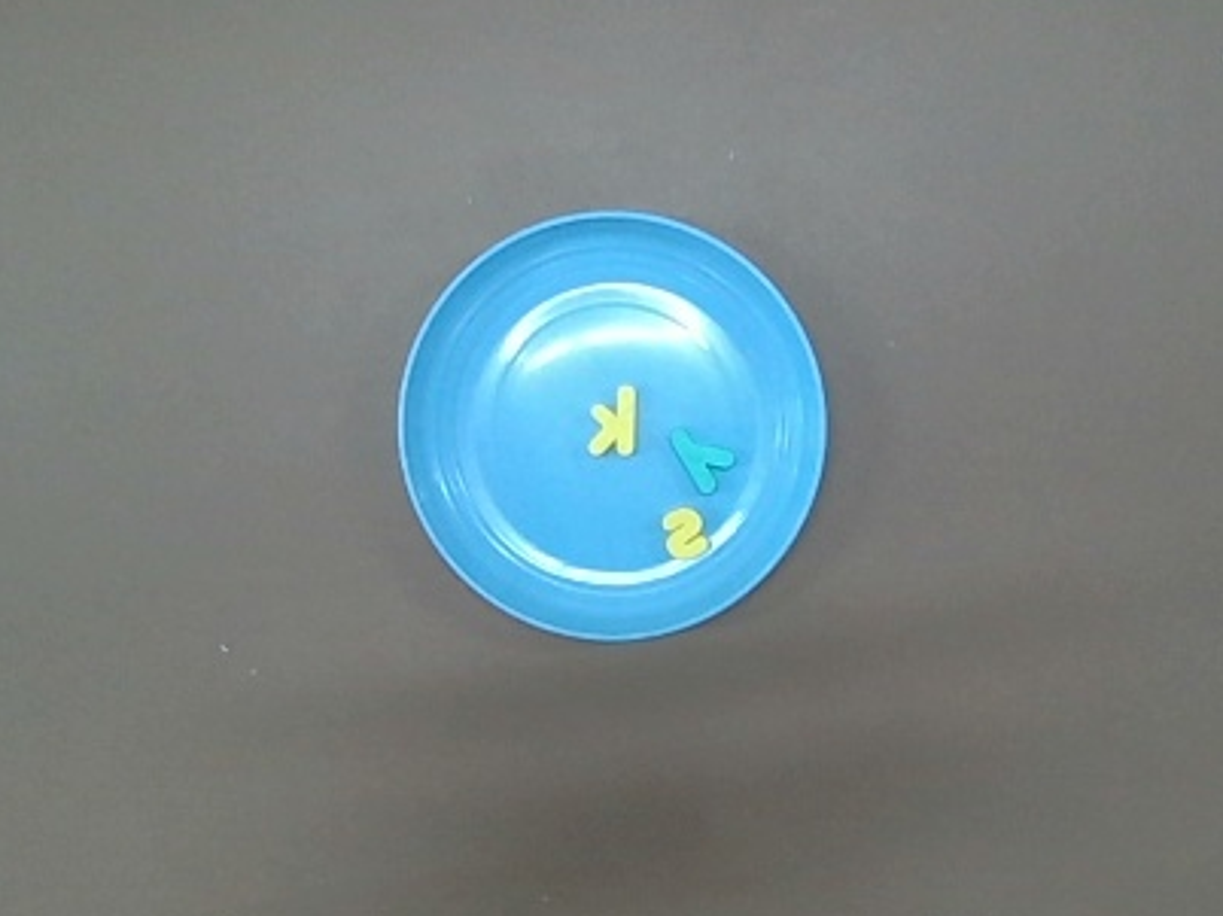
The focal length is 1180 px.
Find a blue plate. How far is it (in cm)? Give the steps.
Location: (479, 497)
Endpoints: (400, 427), (829, 427)
Span in the image = 829 - 400 = 429 px
Physical span ≈ 19.8 cm
Depth = focal length · physical span / span in the image = 1180 · 19.8 / 429 = 54.5 cm
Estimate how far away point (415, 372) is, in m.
0.544
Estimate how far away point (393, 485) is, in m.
0.571
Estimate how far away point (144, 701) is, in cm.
58.2
